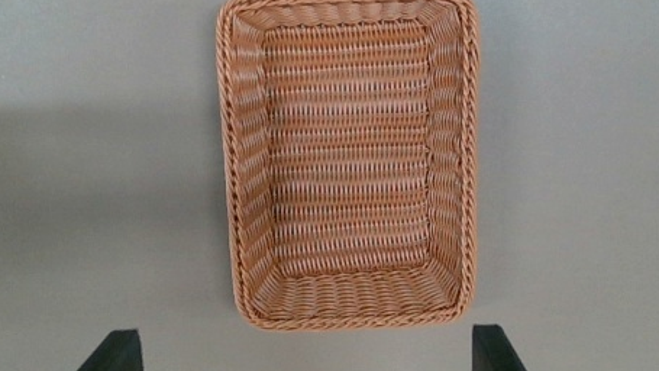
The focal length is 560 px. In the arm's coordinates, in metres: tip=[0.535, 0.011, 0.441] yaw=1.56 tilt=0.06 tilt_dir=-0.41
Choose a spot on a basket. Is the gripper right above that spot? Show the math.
Basket: pixel (349, 83)
Where the gripper would land: (339, 119)
Gap right in the picture ≈ 0.012 m
Gap up in the picture ≈ 0.039 m
Picture right, in the arm's axes = (cos(yaw), sin(yaw)) = (cos(1.56), sin(1.56)) = (0.011, 1.000)
Picture up, in the arm's axes = (-sin(yaw), cos(yaw)) = (-1.000, 0.011)
Move = gap right · picture right + gap up · picture up = 0.012 · (0.011, 1.000) + 0.039 · (-1.000, 0.011) = (-0.039, 0.012) m
Goal = tip + move = (0.535, 0.011) + (-0.039, 0.012) = (0.496, 0.023) m
Length of the move = √((-0.039)² + 0.012²) = 0.041 m
Lined up (within 0.02 m)? 0.041 ≥ 0.02, so no
